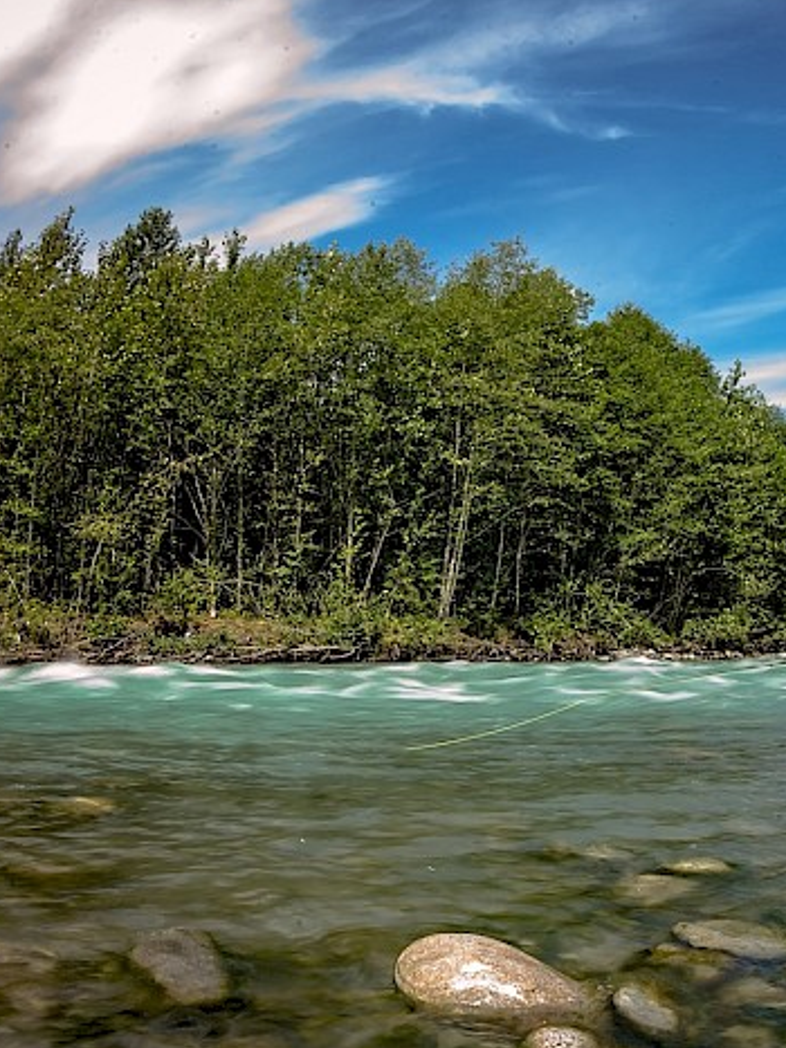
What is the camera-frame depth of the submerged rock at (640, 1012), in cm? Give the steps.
Edge pixels: (612, 992), (679, 1033)
Actual span across the line of sight ~ 34.8 cm
Span in the image = sqrt((679 - 612)**2 + (1033 - 992)**2) = 79 px
Focal length ~ 1080 px
Distance = focal length * actual span / span in the image = 1080 * 34.8 / 79 = 475.7 cm
